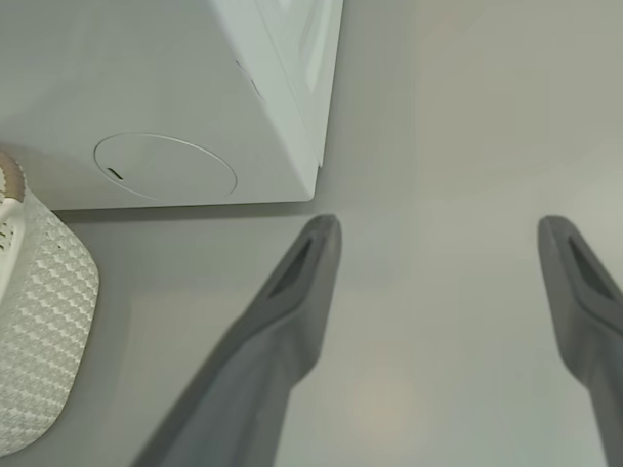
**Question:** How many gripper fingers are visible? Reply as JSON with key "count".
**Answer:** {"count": 2}

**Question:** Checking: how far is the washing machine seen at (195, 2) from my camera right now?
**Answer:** approx. 28.3 cm

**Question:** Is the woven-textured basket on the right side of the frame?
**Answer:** No, it's on the left.

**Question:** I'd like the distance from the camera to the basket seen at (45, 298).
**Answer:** approx. 41.7 cm

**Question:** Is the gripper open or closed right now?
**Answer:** open

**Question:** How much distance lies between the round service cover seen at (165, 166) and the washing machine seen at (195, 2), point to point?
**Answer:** approx. 17.6 cm

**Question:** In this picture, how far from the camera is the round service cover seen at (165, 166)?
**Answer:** approx. 43.4 cm

